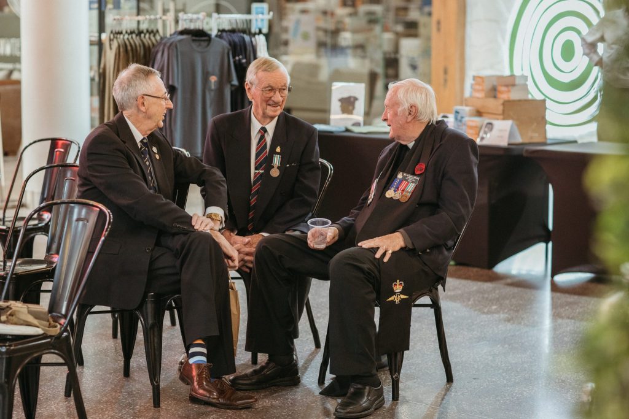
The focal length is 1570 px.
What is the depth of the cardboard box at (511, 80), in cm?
1064.1
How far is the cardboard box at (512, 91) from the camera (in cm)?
1066.4
